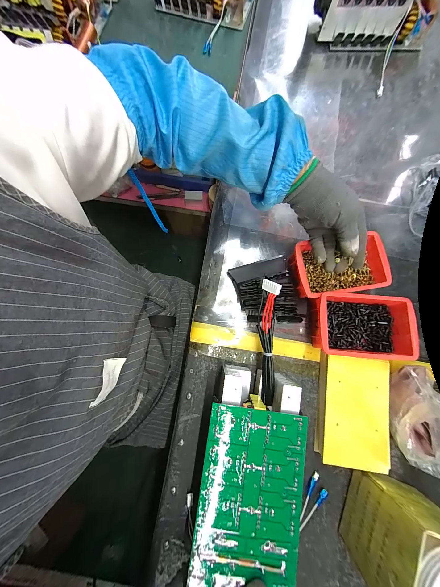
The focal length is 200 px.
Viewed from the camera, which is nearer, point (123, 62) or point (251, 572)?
point (123, 62)

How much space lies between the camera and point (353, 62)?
19.79 inches

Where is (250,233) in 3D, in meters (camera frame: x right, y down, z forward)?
(0.060, -0.117, 0.392)

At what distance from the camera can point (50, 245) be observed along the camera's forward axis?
6.96 inches

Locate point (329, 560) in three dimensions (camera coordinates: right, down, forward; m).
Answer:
(0.166, 0.403, 0.302)

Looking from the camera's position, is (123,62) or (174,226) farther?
(174,226)

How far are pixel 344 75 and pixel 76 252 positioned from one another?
78.3 centimetres

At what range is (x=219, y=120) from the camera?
239mm

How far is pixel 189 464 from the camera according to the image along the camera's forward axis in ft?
1.037

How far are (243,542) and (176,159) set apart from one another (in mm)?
486

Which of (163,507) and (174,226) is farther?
(174,226)

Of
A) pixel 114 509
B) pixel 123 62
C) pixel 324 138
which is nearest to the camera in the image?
pixel 123 62

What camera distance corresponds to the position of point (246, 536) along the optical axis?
0.234m

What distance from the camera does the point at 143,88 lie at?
217 millimetres

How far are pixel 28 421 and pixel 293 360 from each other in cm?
34.5

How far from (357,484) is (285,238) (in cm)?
41.7

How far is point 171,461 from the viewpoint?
1.053 ft

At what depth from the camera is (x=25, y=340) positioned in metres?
0.160

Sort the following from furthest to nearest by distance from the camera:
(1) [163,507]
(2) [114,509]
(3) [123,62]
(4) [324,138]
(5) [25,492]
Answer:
1. (2) [114,509]
2. (4) [324,138]
3. (1) [163,507]
4. (3) [123,62]
5. (5) [25,492]

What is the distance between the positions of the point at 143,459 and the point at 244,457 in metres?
1.022

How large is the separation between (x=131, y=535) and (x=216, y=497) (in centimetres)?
106.3

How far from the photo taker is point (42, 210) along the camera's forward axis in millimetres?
165

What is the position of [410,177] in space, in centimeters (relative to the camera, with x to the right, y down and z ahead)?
(40.2, -24.5, 42.1)
